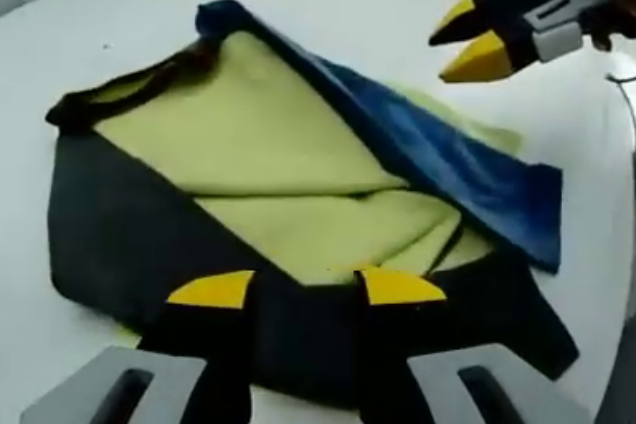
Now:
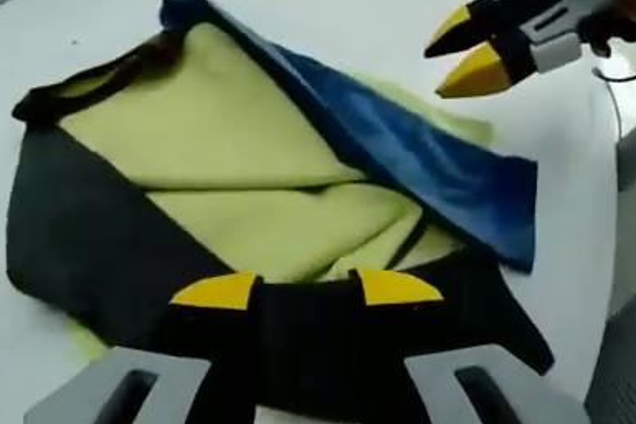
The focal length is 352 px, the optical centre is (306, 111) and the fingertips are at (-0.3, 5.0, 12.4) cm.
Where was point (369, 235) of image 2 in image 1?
[409, 240]
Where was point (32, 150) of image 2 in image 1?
[67, 155]
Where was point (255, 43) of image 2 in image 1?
[295, 52]
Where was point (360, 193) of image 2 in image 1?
[403, 200]
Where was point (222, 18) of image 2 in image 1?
[261, 28]
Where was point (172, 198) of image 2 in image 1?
[221, 204]
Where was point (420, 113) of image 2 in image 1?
[453, 123]
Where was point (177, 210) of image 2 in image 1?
[227, 216]
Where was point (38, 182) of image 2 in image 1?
[76, 186]
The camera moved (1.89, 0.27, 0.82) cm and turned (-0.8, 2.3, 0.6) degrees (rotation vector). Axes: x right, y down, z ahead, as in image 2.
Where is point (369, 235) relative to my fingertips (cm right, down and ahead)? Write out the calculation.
Match in image 1: (409, 240)
Lens distortion: too large to triangulate
Depth ≈ 17.0 cm
Right of the camera ≈ 3.2 cm
Down from the camera ≈ 6.4 cm
From the fingertips = (right, down, depth) - fingertips = (3.2, 6.4, 17.0) - (-0.3, 5.0, 12.4) = (3.5, 1.4, 4.6) cm
Between the fingers? no
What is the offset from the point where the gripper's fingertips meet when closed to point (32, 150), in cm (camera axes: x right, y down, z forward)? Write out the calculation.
Match in image 1: (67, 155)
Lens distortion: too large to triangulate
Depth ≈ 21.4 cm
Right of the camera ≈ -21.7 cm
Down from the camera ≈ 3.1 cm
From the fingertips = (right, down, depth) - fingertips = (-21.7, 3.1, 21.4) - (-0.3, 5.0, 12.4) = (-21.4, -1.9, 9.0) cm
Between the fingers? no
